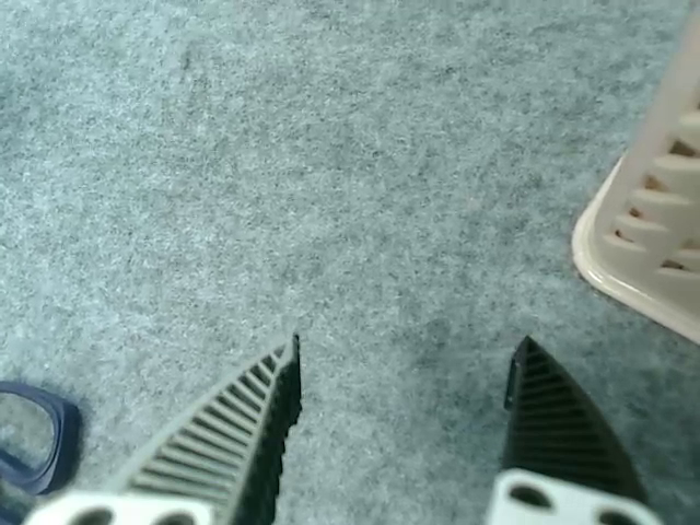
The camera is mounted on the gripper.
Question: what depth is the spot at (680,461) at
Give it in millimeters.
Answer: 154 millimeters.

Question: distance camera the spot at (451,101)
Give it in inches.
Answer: 7.4 inches.

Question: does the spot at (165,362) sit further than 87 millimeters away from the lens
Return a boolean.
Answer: True

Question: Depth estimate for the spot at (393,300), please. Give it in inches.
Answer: 7.0 inches.

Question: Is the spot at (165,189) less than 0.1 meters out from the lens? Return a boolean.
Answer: False

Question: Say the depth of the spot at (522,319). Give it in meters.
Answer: 0.170 meters.

